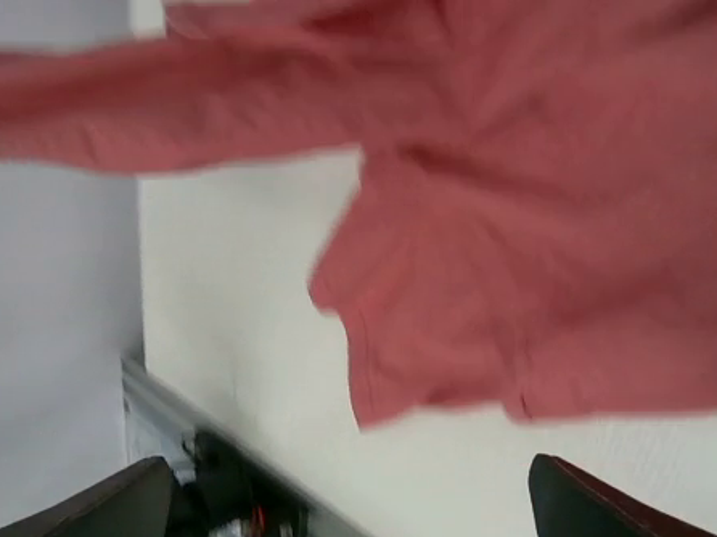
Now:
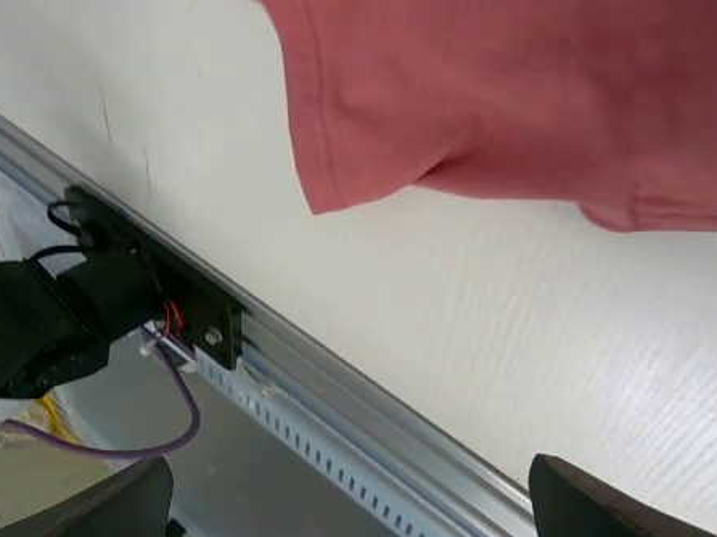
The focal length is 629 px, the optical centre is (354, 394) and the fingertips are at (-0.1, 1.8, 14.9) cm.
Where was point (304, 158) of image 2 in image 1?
[356, 396]
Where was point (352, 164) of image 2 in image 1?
[383, 397]
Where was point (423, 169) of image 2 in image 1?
[422, 398]
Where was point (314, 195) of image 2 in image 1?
[361, 417]
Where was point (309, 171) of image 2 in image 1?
[358, 403]
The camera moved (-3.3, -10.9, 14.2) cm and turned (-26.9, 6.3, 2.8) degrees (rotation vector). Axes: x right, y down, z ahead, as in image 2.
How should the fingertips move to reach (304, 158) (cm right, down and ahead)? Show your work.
In image 1: (356, 396)
Lens distortion: small
With the camera's turn undone = (356, 396) rotated by (26.9, -6.3, -2.8) degrees = (273, 78)
Disparity in y = 78 − 158 = -80 px
Pixels from centre = 78 − 394 = -316 px
Depth = (focal length × move down − pixels from centre × move ahead) / disparity = (629 × (-10.9) − (-316) × 14.2) / (-80) = (-6856.1 − (-4487.2)) / (-80) = -2368.9 / (-80) = 29.6 cm
Right of the camera = (x − centre x) × depth / focal length = (304 − 354) × 29.6 / 629 = -2.4 cm
Down from the camera = (y − centre y) × depth / focal length = (158 − 394) × 29.6 / 629 = -11.1 cm
From the fingertips = (right, down, depth) − fingertips = (-2.4, -11.1, 29.6) − (-0.1, 1.8, 14.9) = (-2.3, -12.9, 14.7) cm
Is that point where the fingertips would close? no
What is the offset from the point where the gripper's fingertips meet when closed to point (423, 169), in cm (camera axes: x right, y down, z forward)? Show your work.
In image 1: (422, 398)
Lens distortion: small
With the camera's turn undone = (422, 398) rotated by (26.9, -6.3, -2.8) degrees = (347, 79)
Disparity in y = 79 − 169 = -90 px
Pixels from centre = 79 − 394 = -315 px
Depth = (focal length × move down − pixels from centre × move ahead) / disparity = (629 × (-10.9) − (-315) × 14.2) / (-90) = (-6856.1 − (-4473)) / (-90) = -2383.1 / (-90) = 26.5 cm
Right of the camera = (x − centre x) × depth / focal length = (423 − 354) × 26.5 / 629 = 2.9 cm
Down from the camera = (y − centre y) × depth / focal length = (169 − 394) × 26.5 / 629 = -9.5 cm
From the fingertips = (right, down, depth) − fingertips = (2.9, -9.5, 26.5) − (-0.1, 1.8, 14.9) = (3.0, -11.3, 11.6) cm
Is that point where the fingertips would close? no
